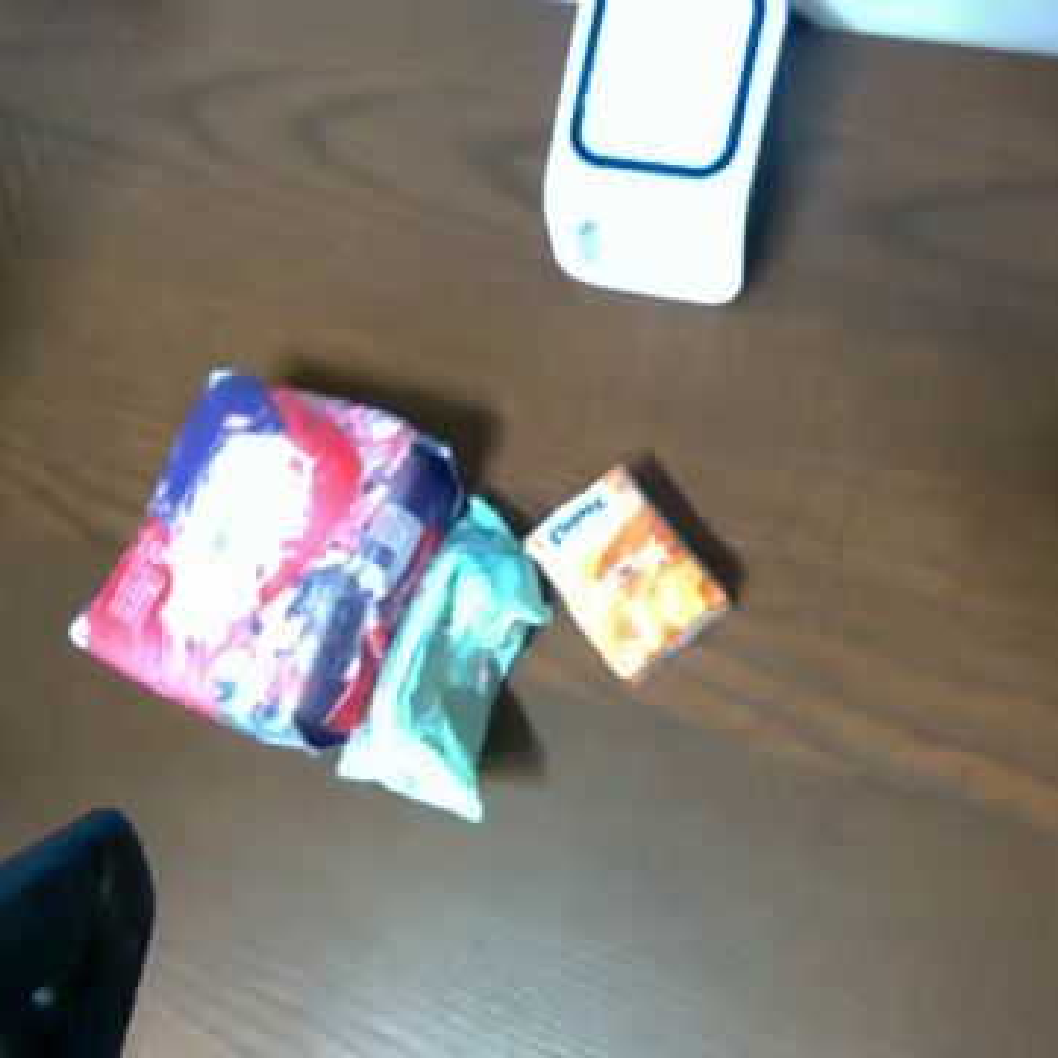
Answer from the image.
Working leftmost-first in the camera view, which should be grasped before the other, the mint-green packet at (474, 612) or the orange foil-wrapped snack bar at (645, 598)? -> the mint-green packet
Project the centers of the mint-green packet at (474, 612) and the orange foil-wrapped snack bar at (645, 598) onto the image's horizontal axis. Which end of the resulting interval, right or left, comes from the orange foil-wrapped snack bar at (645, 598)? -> right
